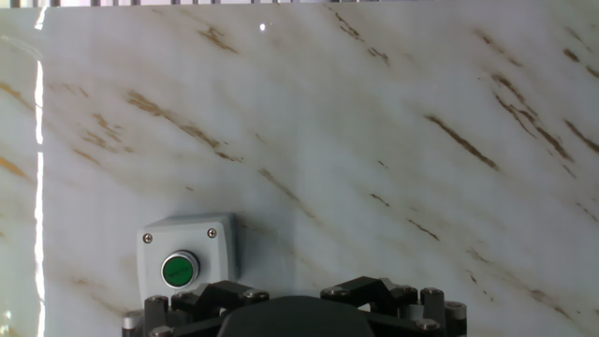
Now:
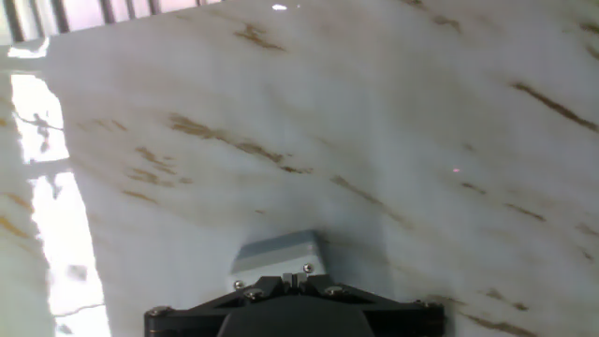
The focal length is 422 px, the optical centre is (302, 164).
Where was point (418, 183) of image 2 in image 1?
[333, 187]
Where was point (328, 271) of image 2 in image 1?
[238, 254]
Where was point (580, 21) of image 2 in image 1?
[492, 73]
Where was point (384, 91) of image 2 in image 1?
[315, 102]
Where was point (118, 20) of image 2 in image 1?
[103, 4]
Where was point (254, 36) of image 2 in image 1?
[214, 37]
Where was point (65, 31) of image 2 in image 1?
[57, 5]
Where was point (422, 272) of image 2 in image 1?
[324, 268]
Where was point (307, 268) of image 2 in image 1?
[209, 231]
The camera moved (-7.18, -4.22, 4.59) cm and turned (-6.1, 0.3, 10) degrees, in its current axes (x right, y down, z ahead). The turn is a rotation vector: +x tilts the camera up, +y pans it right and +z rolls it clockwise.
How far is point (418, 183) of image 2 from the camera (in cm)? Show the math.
Match in image 1: (333, 187)
Lens distortion: small
Without the rotation = (333, 187) rotated by (6.1, -0.3, -10) degrees = (330, 137)
Shift in x = 330 - 418 = -88 px
Pixels from centre = 330 - 302 = 28 px
Depth = (focal length × move right - pixels from centre × move ahead) / shift = (422 × (-7.18) - 28 × 4.59) / (-88) = (-3029.96 - 128.52) / (-88) = -3158.48 / (-88) = 35.9 cm
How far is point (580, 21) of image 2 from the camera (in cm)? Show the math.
Match in image 1: (492, 73)
Lens distortion: small
Without the rotation = (492, 73) rotated by (6.1, -0.3, -10) degrees = (472, -8)
Shift in x = 472 - 580 = -108 px
Pixels from centre = 472 - 302 = 170 px
Depth = (focal length × move right - pixels from centre × move ahead) / shift = (422 × (-7.18) - 170 × 4.59) / (-108) = (-3029.96 - 780.3) / (-108) = -3810.26 / (-108) = 35.3 cm
